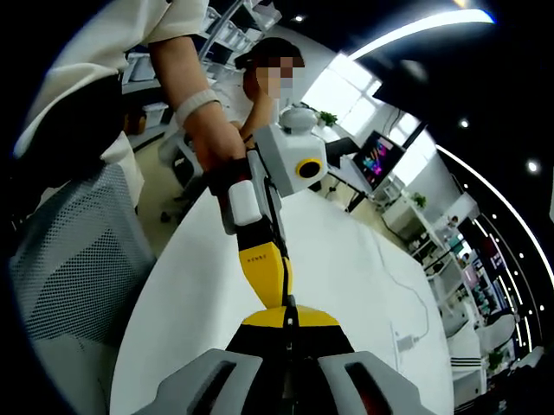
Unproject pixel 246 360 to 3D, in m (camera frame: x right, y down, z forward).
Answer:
(-0.014, 0.049, 0.049)

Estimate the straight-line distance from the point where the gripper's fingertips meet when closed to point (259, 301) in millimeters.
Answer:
172

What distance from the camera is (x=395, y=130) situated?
3283mm

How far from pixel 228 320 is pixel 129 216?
0.638 ft

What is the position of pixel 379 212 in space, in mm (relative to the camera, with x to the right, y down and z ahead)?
(2176, -159, 3868)

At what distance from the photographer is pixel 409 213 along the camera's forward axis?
10.024 feet

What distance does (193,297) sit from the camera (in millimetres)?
220

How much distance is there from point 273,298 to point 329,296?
290 millimetres

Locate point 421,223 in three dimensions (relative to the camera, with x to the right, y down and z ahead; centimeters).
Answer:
(287.4, 9.3, 313.0)

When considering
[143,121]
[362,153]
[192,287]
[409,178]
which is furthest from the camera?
[409,178]

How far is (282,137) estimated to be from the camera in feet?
0.50

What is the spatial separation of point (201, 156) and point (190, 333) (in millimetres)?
224

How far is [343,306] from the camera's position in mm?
361

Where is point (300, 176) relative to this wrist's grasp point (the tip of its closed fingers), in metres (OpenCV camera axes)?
(0.012, -0.106, 0.061)

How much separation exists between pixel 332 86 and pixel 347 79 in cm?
37.7

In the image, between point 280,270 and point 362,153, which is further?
point 362,153

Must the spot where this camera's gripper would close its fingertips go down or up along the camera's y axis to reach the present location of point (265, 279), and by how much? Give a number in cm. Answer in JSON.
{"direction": "up", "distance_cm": 2.1}

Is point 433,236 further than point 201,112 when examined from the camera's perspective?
Yes

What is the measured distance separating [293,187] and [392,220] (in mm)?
3773

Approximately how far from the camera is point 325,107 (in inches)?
138.93

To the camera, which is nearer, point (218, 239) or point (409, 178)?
point (218, 239)

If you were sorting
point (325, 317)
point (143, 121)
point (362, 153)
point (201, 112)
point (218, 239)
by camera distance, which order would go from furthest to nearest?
1. point (143, 121)
2. point (362, 153)
3. point (218, 239)
4. point (201, 112)
5. point (325, 317)

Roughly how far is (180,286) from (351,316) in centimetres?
34.5

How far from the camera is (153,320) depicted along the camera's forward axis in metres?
0.16

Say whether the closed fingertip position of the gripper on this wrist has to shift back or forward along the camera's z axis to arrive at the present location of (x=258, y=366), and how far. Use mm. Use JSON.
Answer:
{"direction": "back", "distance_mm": 80}

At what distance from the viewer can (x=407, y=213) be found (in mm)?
3086

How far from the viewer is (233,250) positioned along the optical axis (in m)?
0.32
